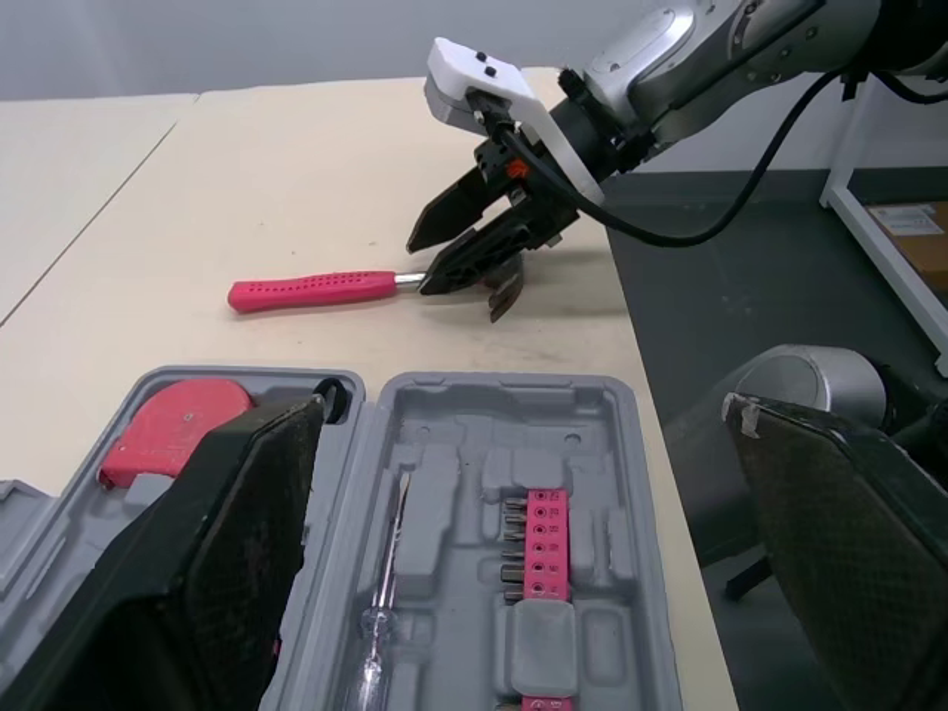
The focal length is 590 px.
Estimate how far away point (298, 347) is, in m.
0.330
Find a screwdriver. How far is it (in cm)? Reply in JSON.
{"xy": [371, 674], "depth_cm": 19.5}
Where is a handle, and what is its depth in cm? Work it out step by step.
Pixel: (323, 289)
Opposite edges: (228, 298), (396, 283)
Span in the image = sqrt((396 - 228)**2 + (298 - 283)**2) = 169 px
Real span ~ 10.1 cm
Distance = focal length * real span / span in the image = 590 * 10.1 / 169 = 35.3 cm
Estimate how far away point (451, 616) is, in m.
0.209
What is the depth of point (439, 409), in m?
0.276
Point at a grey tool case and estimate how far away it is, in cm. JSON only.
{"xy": [479, 437], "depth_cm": 26.5}
